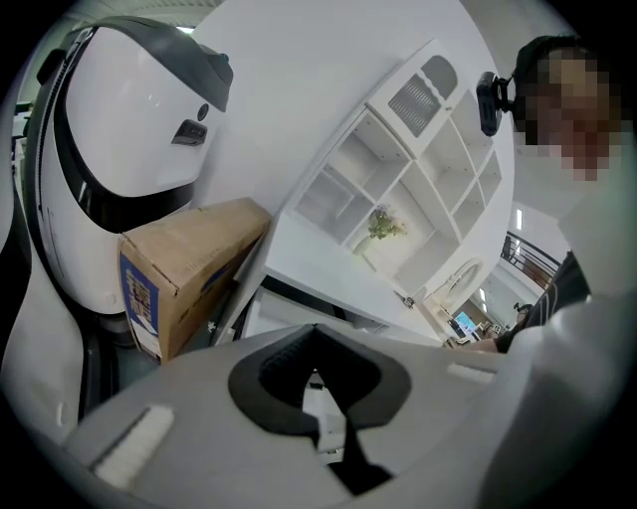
So how far away from us is point (372, 249) in this picture?
(A) 27.0 cm
(B) 184.5 cm
(C) 97.2 cm
(D) 51.2 cm
Answer: (C) 97.2 cm
Report the point-to-point distance between point (216, 199) and point (437, 304).
(A) 212.3 cm
(B) 331.7 cm
(C) 809.9 cm
(D) 518.3 cm
Answer: (A) 212.3 cm
What's the range from the camera to point (216, 199)?
(A) 70.7 cm
(B) 133.9 cm
Answer: (A) 70.7 cm
Can you tell how far point (332, 302) is from the camera?
(A) 29.3 cm
(B) 19.3 cm
Answer: (A) 29.3 cm
